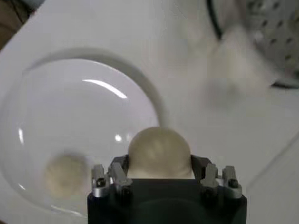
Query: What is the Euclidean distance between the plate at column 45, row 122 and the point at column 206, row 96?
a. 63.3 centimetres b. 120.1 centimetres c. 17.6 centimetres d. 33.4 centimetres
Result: d
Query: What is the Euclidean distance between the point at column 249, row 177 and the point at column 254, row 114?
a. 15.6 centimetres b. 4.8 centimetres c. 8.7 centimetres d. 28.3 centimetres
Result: a
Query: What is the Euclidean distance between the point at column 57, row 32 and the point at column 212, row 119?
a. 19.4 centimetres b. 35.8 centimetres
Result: b
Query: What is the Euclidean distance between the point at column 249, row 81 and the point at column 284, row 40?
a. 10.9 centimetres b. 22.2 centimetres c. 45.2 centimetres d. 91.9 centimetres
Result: a
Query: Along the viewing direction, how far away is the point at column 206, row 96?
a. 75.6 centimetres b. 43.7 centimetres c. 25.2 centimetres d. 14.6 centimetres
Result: b
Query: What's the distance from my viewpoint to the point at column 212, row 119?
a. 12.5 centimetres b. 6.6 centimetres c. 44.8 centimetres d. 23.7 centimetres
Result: c
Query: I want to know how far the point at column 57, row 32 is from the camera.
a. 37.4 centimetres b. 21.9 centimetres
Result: a
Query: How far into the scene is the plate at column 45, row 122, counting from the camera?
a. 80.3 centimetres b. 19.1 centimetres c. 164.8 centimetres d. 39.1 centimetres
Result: d
